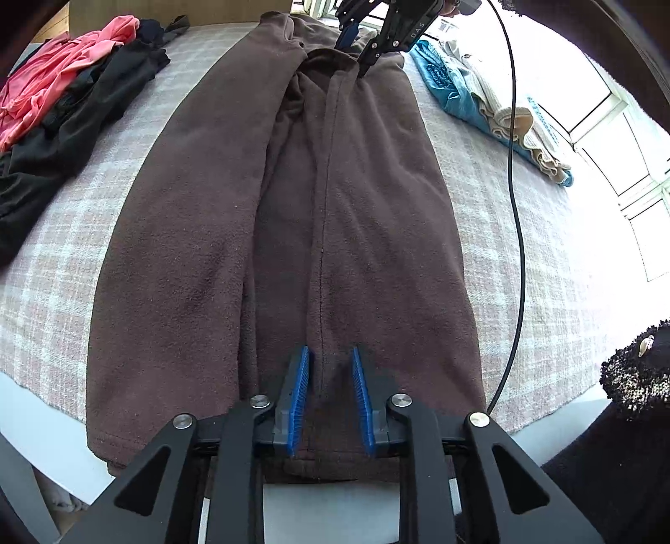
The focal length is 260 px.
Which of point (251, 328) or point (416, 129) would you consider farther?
point (416, 129)

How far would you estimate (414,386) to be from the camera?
0.391 feet

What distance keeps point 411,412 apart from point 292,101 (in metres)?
0.224

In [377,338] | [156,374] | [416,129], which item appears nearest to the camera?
[156,374]

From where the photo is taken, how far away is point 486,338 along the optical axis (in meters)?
0.168

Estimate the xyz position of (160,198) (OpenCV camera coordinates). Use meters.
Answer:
(-0.094, -0.045, 0.113)

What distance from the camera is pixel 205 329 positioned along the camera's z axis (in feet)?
0.344

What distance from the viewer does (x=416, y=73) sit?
0.279 m

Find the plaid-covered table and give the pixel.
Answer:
(54, 293)

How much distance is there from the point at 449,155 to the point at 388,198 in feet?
0.447

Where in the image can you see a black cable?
[519, 231]

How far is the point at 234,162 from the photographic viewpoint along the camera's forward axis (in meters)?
0.134

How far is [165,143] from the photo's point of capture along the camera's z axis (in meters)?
0.126

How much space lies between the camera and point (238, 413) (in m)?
0.067

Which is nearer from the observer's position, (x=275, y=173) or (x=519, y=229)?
(x=275, y=173)

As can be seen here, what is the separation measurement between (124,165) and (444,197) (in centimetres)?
25.3

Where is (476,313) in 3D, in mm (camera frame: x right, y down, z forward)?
(110, 24, 172)

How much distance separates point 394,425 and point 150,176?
0.565 feet

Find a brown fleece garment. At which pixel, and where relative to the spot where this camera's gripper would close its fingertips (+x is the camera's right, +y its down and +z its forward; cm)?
(201,234), offset (-6.4, -5.8, -1.6)

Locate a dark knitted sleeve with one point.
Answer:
[636,377]

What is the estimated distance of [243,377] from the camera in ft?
0.370
